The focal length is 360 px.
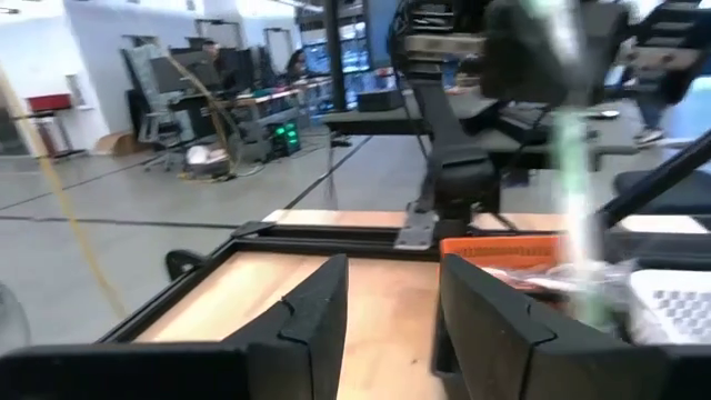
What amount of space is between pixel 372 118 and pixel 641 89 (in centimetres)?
76.2

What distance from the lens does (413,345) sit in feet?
1.23

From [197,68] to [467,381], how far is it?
4904mm

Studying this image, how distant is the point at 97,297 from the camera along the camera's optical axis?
211.0cm

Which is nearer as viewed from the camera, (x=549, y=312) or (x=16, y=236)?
(x=549, y=312)

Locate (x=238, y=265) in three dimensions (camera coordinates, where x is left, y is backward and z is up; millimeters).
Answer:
(190, -569, -97)

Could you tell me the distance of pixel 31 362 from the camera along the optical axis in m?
0.04

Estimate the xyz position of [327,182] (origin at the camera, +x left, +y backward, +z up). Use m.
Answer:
(0.318, -3.672, 0.212)

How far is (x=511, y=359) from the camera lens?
0.215 ft

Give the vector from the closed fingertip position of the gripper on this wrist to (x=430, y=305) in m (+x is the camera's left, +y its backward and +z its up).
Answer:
(-0.076, -0.321, -0.102)

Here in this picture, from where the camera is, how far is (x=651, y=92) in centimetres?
23.9

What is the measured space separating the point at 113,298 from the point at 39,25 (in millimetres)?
5100

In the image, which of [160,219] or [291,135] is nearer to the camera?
[160,219]

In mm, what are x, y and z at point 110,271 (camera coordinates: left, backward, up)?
(1663, -2390, -457)

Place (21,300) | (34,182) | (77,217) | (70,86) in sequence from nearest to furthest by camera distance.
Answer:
(21,300) → (77,217) → (34,182) → (70,86)

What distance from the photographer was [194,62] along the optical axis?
4.25 meters

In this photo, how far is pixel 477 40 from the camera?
0.23 meters

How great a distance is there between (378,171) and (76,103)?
482.1 centimetres

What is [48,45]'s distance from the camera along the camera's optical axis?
4.99 metres

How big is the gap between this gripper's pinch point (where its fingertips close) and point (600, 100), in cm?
14.1

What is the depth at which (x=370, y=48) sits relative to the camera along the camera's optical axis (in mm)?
864

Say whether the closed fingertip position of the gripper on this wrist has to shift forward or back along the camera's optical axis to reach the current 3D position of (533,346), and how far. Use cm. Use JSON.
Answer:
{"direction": "back", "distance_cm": 5.1}

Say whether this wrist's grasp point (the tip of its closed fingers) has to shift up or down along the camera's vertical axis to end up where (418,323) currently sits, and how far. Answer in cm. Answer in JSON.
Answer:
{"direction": "down", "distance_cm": 11.6}

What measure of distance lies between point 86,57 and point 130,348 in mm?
6776

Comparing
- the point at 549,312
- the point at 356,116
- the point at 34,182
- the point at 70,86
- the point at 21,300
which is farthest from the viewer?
the point at 70,86

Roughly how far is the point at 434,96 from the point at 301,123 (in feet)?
16.69
